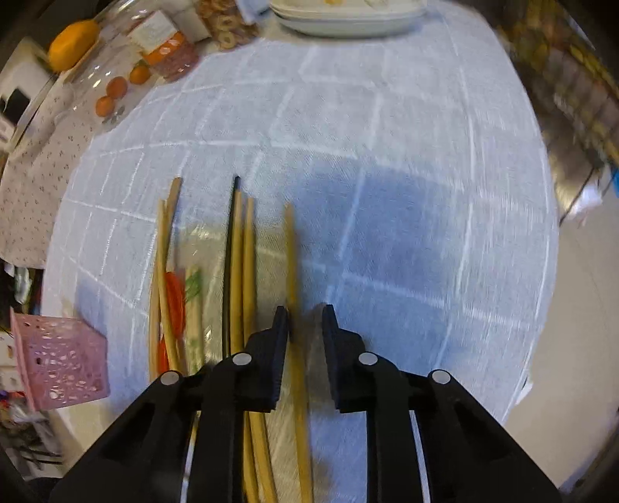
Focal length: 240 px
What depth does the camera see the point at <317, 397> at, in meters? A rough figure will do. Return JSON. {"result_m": 0.12}
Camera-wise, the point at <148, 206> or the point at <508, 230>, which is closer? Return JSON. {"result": "point at <508, 230>"}
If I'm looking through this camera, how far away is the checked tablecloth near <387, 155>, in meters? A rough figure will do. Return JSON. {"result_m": 0.13}
